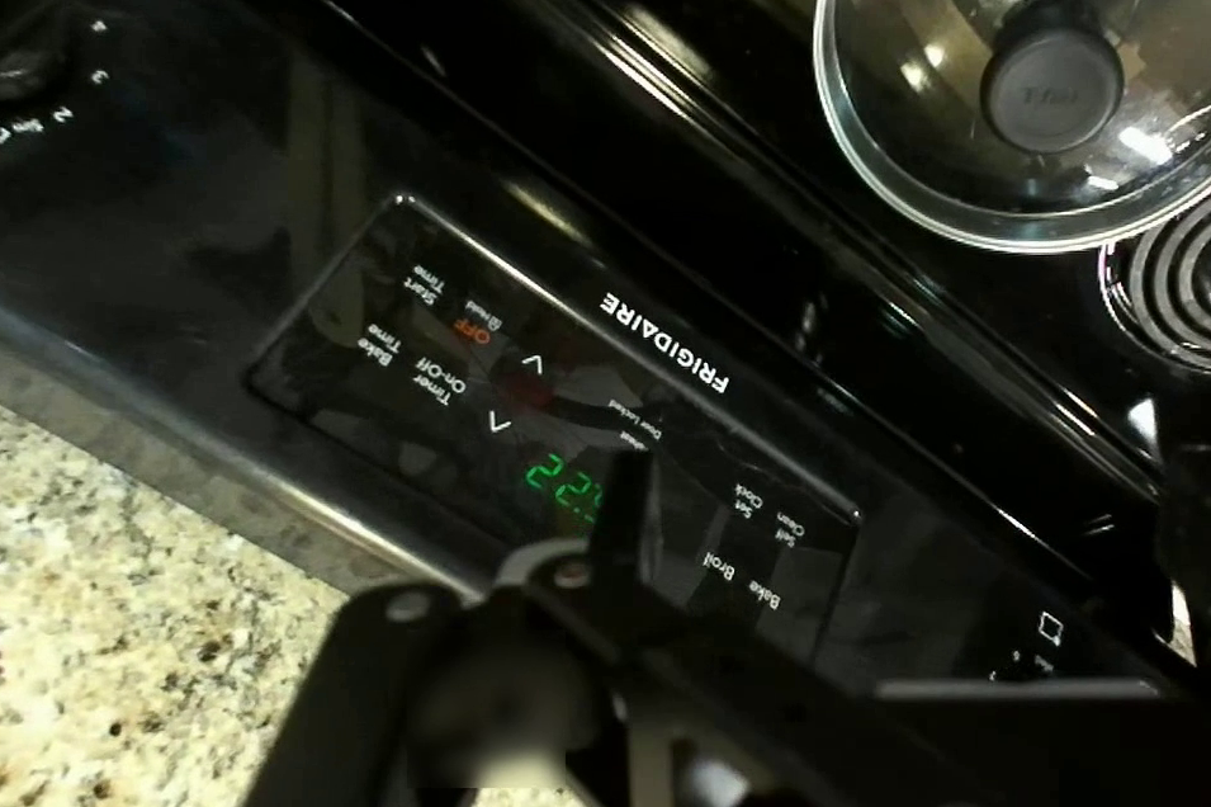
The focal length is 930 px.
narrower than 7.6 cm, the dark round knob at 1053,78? Yes
